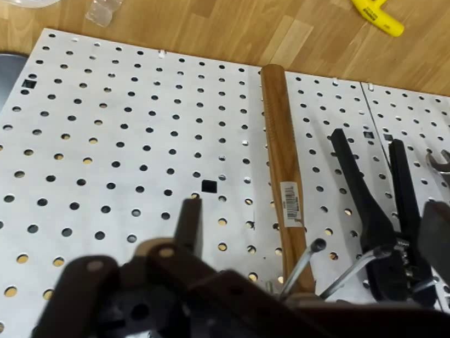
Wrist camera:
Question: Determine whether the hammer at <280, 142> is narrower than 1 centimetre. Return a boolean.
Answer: False

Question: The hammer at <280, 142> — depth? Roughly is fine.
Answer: 39 centimetres

